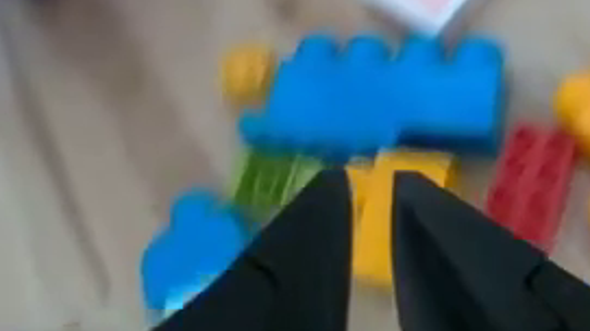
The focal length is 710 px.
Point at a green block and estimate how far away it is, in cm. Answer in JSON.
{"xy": [273, 175], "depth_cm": 39.3}
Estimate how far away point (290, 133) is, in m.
0.39
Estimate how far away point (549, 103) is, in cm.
37.2
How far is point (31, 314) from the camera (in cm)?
44.0
